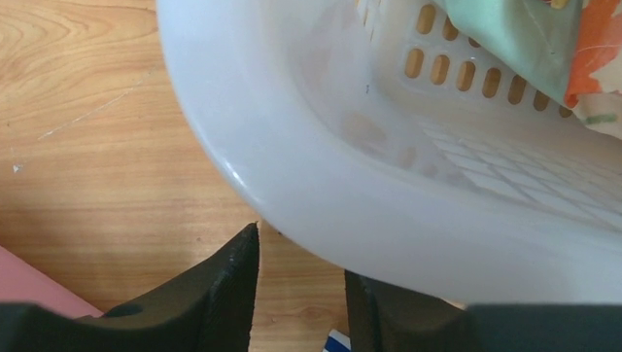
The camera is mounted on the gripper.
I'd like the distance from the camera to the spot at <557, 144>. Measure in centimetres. 14.8 centimetres
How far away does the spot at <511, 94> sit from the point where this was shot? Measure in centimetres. 15.0 centimetres
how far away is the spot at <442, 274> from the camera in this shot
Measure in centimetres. 7.5 centimetres
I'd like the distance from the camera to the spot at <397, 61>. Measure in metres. 0.149 metres
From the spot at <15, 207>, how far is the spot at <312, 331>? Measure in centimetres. 12.4 centimetres
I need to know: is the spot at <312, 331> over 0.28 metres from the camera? no
